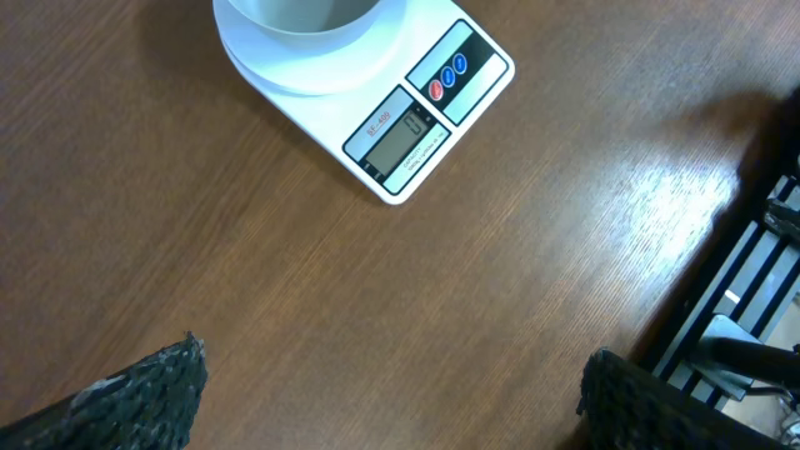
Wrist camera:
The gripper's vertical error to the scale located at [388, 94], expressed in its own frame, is 26 mm up.
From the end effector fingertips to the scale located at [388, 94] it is 250 mm.
